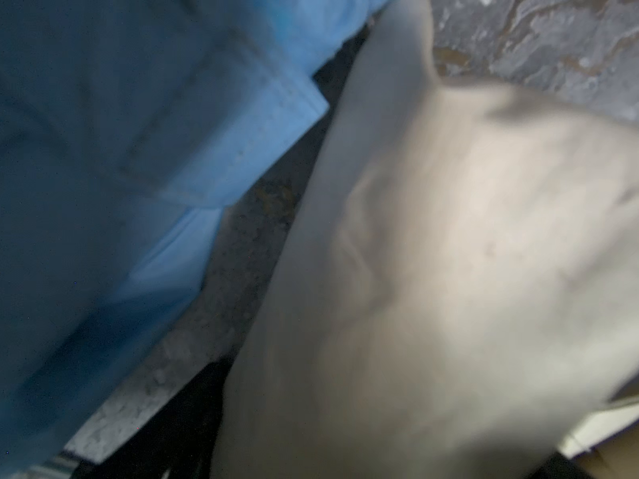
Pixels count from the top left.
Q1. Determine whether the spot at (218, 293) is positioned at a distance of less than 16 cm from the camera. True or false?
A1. true

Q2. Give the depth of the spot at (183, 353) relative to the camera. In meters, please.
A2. 0.10 m

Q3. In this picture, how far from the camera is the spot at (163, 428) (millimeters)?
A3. 71 mm

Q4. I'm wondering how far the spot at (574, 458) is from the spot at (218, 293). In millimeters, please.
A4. 155 mm

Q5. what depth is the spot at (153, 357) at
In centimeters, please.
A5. 10 cm

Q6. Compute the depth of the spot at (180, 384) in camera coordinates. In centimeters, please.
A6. 10 cm

